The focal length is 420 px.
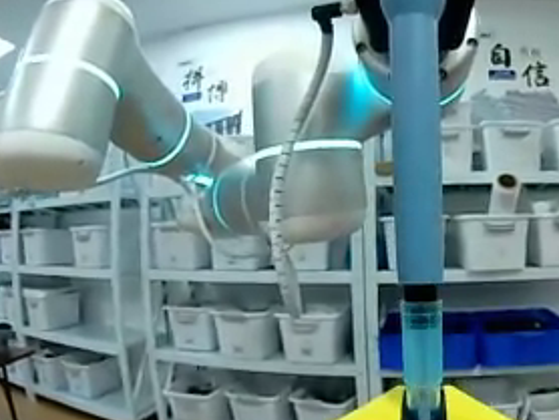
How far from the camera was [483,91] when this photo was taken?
2143mm

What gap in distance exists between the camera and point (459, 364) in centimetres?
155.6

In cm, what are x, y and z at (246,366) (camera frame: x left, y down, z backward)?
(19.3, 73.3, -194.9)

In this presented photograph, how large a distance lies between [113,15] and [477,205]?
6.683 ft

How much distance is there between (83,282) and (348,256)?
2198 mm

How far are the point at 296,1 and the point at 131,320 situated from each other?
2.330m

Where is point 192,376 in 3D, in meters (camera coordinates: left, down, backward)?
(0.579, 0.957, -2.386)

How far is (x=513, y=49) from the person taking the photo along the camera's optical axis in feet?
6.876

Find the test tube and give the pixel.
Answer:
(419,350)

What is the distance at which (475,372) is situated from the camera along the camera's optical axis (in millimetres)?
1537

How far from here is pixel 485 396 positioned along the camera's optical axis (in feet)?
5.545

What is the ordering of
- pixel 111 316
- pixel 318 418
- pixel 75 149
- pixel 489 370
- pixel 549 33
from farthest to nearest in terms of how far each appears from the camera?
pixel 111 316 → pixel 549 33 → pixel 318 418 → pixel 489 370 → pixel 75 149

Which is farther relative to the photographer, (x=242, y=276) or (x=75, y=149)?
(x=242, y=276)

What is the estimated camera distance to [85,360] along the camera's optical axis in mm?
2558

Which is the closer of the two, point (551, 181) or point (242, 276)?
point (551, 181)

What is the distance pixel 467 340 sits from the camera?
61.03 inches

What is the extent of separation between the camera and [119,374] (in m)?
2.666

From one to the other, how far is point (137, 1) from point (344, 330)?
2.441m
